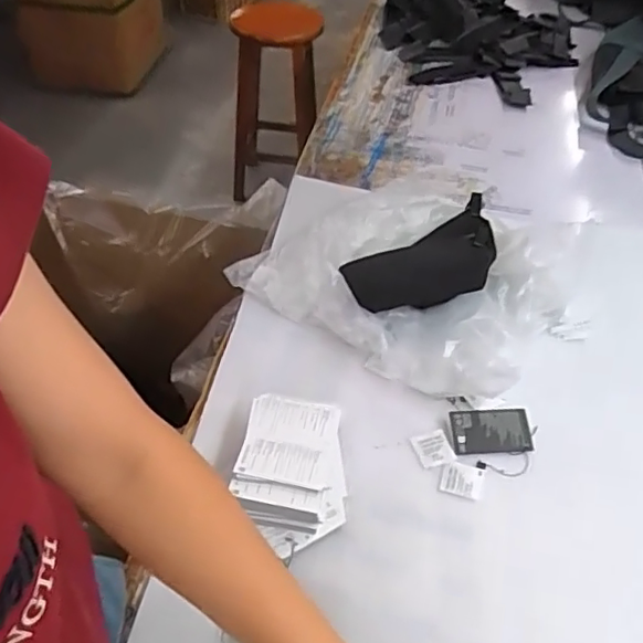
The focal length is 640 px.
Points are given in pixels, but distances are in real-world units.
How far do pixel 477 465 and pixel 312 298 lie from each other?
0.293m

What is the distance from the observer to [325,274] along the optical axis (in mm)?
802

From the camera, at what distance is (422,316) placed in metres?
0.810

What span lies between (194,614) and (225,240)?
0.776m

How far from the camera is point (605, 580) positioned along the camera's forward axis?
2.389 feet

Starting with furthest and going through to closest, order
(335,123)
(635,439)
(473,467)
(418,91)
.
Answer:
(418,91)
(335,123)
(635,439)
(473,467)

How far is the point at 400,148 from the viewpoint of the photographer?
3.833 feet

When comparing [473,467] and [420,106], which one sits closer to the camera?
[473,467]

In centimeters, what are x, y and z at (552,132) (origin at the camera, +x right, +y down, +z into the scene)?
(45.0, -36.8, 124.1)

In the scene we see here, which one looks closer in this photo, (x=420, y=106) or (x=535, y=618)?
(x=535, y=618)

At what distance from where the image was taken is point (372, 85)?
133.0 cm

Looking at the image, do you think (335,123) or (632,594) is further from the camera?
(335,123)

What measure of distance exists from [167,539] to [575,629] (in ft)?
1.782

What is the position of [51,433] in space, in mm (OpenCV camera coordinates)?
(-143, 59, 339)

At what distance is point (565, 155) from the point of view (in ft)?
3.894

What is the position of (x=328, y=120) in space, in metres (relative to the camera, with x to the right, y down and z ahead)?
(0.014, -0.379, 1.207)

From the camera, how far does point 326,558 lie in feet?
2.007

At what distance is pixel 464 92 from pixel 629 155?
0.352 m

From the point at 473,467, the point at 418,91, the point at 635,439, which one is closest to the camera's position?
the point at 473,467

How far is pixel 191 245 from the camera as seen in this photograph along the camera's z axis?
121.0 cm

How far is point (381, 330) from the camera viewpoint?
0.776 m

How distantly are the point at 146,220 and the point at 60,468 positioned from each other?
3.097 ft

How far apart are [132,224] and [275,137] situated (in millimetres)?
1135
